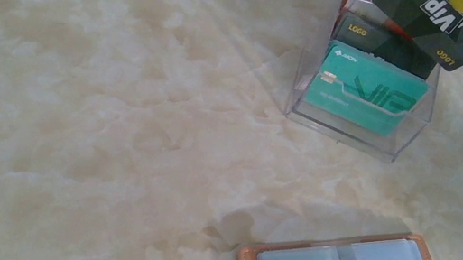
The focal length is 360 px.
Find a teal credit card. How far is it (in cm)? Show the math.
Location: (362, 88)
Endpoints: (320, 70), (409, 110)
Span in the image = sqrt((409 - 320)^2 + (110 - 70)^2) = 98 px
True span: about 8.5 cm
Distance from the camera = focal length * true span / span in the image = 360 * 8.5 / 98 = 31.2 cm
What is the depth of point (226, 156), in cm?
28.3
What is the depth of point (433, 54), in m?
0.270
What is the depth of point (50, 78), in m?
0.279
